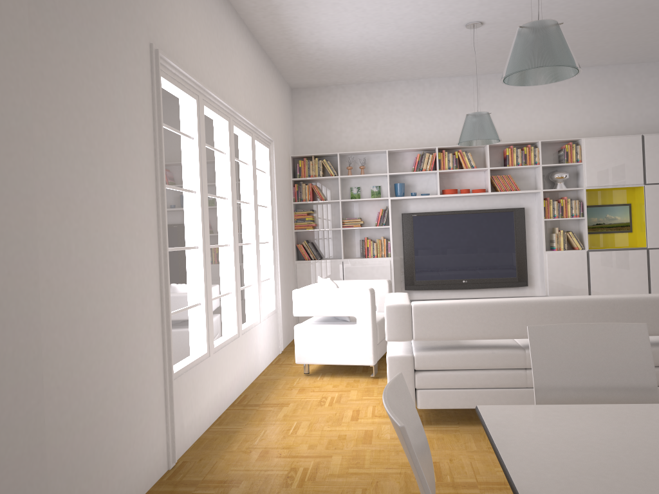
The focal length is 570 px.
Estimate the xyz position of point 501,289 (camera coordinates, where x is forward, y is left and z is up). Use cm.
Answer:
(785, -236, -74)

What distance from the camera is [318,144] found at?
8223mm

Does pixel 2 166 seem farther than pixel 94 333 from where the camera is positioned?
No

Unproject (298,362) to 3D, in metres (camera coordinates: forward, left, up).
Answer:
(5.46, 0.29, -1.22)

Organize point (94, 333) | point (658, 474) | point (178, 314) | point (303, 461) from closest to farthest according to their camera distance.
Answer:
point (658, 474)
point (94, 333)
point (303, 461)
point (178, 314)

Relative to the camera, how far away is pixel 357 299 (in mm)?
5296

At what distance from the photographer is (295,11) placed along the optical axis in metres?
5.45

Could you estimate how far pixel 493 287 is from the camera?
7.79m

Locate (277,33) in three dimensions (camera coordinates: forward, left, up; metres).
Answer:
(6.00, 0.55, 2.13)

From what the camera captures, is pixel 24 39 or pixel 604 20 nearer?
pixel 24 39

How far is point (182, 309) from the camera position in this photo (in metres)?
3.82

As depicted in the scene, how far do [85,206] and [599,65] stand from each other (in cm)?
734

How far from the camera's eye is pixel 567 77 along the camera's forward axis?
3540 mm

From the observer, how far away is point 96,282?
2662mm

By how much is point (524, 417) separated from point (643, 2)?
5.31 metres

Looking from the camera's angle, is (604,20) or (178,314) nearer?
(178,314)

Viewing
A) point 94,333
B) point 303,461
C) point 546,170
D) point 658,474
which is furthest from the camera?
point 546,170

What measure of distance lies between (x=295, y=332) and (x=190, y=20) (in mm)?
2905

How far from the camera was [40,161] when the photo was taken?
7.45 feet

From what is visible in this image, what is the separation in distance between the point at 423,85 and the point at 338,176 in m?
1.80

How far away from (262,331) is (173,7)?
326 centimetres

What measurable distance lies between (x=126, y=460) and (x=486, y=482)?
1864mm

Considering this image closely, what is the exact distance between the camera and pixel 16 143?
73.0 inches
